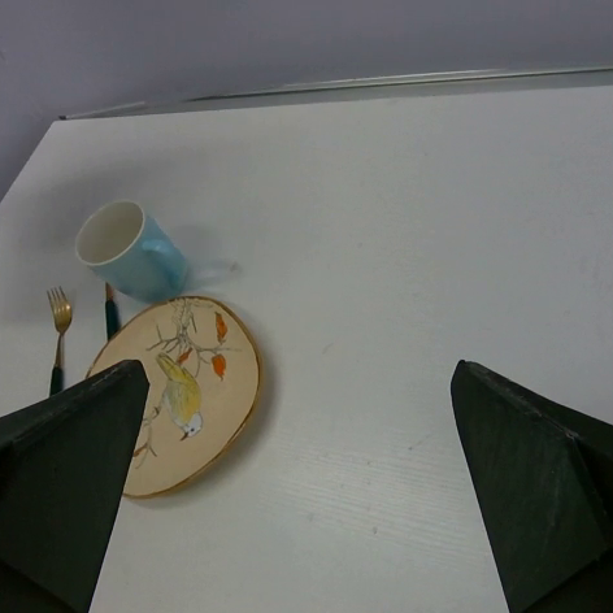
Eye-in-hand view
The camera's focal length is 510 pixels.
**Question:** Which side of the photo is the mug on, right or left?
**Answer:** Left.

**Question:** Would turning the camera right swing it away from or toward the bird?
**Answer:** Away from.

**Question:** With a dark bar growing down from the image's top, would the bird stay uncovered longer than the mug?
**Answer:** Yes.

